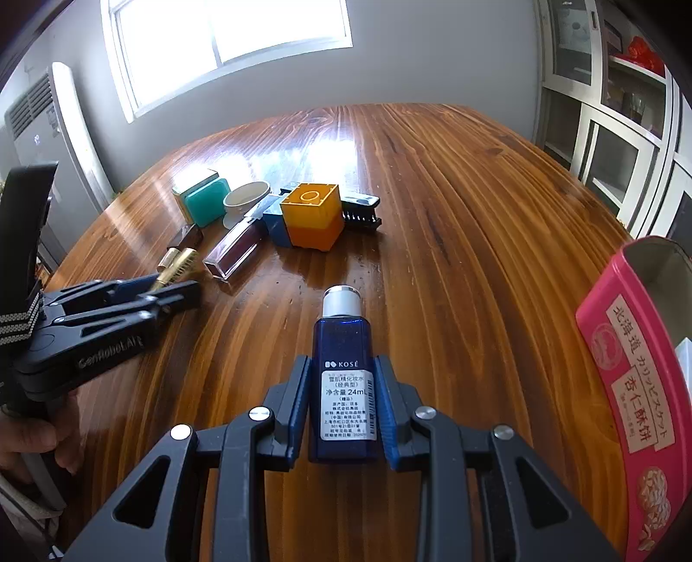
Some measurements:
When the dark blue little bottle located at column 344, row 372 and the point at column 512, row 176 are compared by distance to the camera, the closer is the dark blue little bottle located at column 344, row 372.
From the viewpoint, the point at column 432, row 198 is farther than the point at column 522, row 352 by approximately 4 inches.
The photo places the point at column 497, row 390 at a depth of 4 inches.
